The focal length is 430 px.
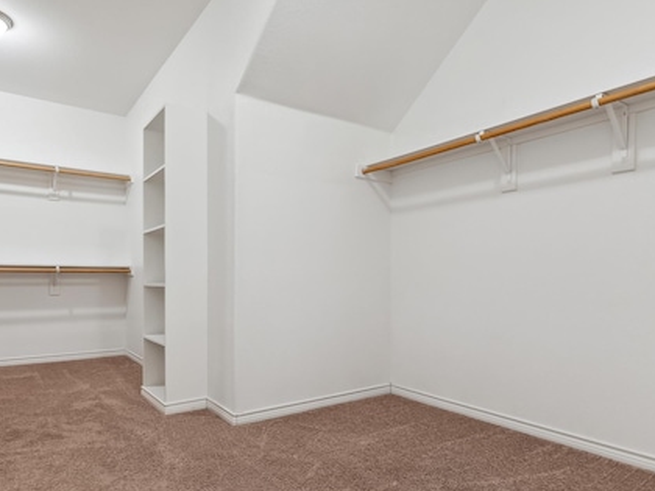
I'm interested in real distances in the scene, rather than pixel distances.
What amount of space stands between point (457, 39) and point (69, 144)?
11.9 feet

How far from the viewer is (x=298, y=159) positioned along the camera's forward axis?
2725mm

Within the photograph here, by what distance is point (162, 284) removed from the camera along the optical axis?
8.86ft

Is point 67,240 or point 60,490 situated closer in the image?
point 60,490

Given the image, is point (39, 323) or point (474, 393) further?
point (39, 323)

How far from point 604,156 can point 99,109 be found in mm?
4360

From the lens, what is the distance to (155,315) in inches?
116

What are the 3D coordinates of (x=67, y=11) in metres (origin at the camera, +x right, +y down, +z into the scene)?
(-1.75, -1.56, 2.90)

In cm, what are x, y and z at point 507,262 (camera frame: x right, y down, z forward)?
(98, 11, 248)

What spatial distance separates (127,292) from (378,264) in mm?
2768

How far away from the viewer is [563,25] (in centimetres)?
237

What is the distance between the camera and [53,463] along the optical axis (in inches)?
69.3

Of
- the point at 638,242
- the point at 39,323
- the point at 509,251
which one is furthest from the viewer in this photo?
the point at 39,323

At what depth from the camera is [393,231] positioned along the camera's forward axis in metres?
3.13

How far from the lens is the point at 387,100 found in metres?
2.99

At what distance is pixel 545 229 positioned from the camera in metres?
2.34

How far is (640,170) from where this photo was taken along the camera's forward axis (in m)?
2.05

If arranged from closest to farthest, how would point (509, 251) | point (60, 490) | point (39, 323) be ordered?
point (60, 490), point (509, 251), point (39, 323)

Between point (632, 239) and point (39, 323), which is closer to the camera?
point (632, 239)

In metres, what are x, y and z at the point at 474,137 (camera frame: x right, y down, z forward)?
(0.75, -0.55, 2.39)

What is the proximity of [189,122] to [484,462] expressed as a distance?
2480 millimetres

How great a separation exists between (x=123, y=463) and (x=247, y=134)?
1.82 meters

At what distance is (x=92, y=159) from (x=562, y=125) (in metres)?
4.09
